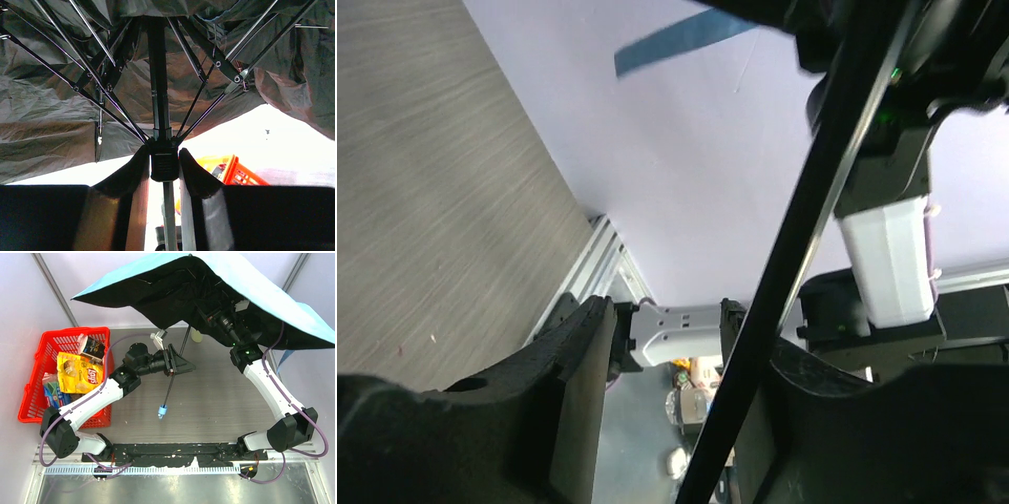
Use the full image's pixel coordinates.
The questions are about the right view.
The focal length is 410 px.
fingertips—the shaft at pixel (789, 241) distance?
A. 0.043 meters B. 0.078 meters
B
